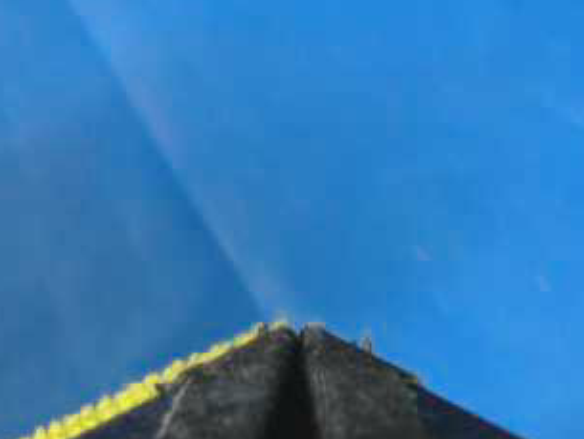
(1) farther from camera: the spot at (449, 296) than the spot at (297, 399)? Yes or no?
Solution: yes
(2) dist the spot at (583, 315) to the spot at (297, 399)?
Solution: 21.7 cm
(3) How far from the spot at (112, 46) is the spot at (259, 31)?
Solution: 4.3 cm
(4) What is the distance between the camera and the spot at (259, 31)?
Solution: 36.8 cm
